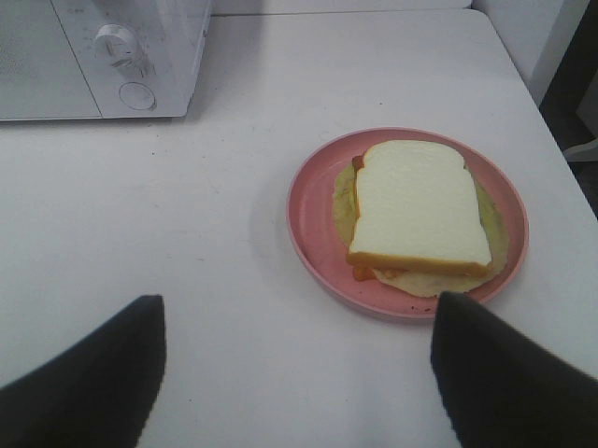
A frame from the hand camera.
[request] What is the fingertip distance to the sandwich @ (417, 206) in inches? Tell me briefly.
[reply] Straight-line range from the fingertips to the sandwich @ (417, 206): 11.1 inches.
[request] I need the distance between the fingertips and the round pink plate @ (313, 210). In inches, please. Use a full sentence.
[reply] The distance separating the round pink plate @ (313, 210) from the fingertips is 12.5 inches.
